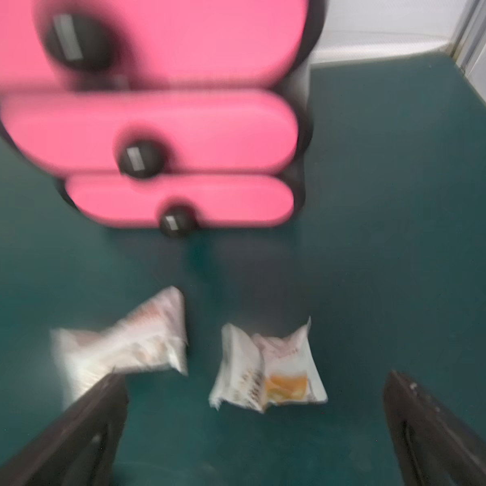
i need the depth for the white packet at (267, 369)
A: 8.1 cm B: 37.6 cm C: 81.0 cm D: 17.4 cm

D

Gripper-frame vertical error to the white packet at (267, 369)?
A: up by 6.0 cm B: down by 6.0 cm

B

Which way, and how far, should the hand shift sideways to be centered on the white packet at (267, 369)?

Right by 1.3 cm.

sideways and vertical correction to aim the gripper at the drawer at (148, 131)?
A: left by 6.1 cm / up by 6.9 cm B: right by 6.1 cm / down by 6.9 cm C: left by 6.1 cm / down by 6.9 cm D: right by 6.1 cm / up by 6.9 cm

A

